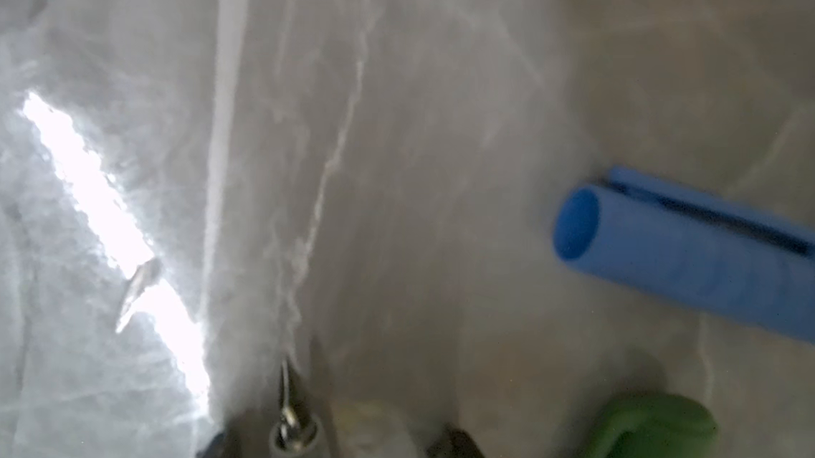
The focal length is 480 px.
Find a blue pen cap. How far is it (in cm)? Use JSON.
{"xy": [646, 233], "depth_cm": 7.4}
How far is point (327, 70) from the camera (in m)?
0.078
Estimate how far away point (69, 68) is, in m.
0.077
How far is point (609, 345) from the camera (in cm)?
9.2
